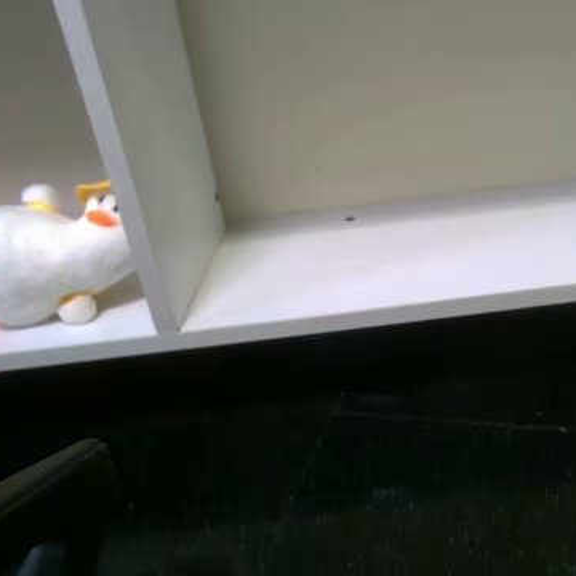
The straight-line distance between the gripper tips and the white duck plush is 30 centimeters.
